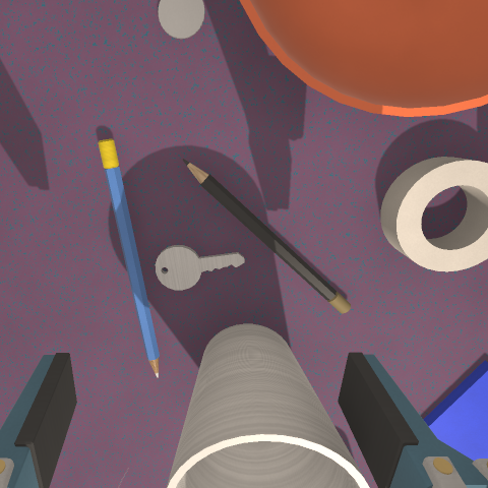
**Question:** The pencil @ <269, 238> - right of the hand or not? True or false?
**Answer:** True.

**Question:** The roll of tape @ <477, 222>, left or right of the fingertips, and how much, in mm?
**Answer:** Maybe 137 mm right.

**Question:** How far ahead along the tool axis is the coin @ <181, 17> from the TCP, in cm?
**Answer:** About 9.2 cm.

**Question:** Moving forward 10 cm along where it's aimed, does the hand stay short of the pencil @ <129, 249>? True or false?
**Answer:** False.

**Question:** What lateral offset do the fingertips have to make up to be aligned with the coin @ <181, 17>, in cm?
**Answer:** That's 1.0 cm left.

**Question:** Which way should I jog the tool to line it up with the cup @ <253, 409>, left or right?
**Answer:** The answer is right.

